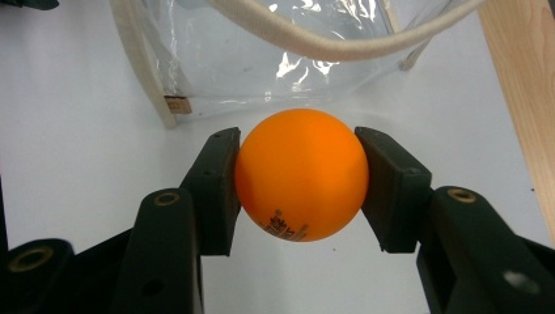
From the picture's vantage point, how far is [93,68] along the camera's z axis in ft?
0.916

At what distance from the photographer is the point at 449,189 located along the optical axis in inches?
2.94

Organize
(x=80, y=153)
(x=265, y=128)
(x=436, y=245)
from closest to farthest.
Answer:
(x=436, y=245) < (x=265, y=128) < (x=80, y=153)

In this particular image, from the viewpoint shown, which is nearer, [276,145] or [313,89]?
[276,145]

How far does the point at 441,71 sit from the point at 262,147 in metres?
0.278

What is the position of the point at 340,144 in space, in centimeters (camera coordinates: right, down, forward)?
(1.9, -0.4, 8.6)

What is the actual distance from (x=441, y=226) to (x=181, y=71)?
0.273 metres

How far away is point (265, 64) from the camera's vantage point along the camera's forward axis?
28.4cm

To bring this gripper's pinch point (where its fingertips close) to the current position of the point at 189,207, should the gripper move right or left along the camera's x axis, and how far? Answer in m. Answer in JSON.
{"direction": "left", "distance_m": 0.030}

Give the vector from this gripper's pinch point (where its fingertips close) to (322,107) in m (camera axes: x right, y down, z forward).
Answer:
(0.036, -0.055, 0.169)

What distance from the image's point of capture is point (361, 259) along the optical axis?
26.6cm

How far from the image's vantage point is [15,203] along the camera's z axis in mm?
262

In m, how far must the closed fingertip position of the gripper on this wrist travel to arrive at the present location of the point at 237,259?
0.180

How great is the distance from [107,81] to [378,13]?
0.922 ft

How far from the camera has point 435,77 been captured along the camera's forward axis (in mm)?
287

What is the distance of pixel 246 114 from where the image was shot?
278mm

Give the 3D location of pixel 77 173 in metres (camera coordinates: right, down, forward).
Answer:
(-0.188, 0.016, 0.267)

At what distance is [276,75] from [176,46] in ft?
0.345

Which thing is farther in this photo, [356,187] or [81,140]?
[81,140]

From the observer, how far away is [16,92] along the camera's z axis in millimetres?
275

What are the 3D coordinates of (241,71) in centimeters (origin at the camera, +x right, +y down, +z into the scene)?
(-3.5, -8.5, 28.3)

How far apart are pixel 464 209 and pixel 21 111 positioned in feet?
1.182

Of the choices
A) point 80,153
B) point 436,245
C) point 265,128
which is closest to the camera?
point 436,245

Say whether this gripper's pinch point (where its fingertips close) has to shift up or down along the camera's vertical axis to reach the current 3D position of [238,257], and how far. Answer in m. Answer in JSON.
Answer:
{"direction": "down", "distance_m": 0.086}

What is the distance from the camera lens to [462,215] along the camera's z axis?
64 mm

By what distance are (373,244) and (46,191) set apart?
31.1cm

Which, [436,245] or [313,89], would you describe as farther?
[313,89]
